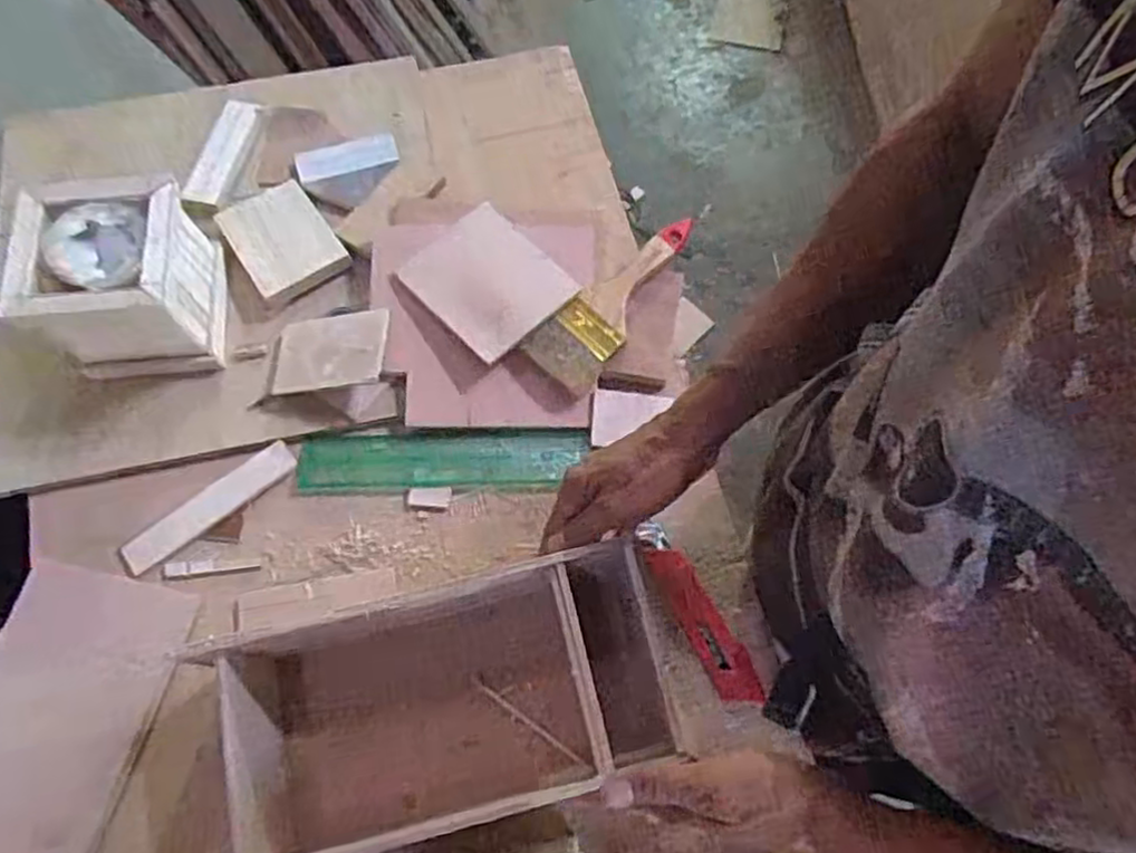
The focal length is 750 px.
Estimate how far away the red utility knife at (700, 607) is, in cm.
56.6
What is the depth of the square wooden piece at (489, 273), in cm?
62.6
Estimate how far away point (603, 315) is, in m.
0.623
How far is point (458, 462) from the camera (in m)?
0.606
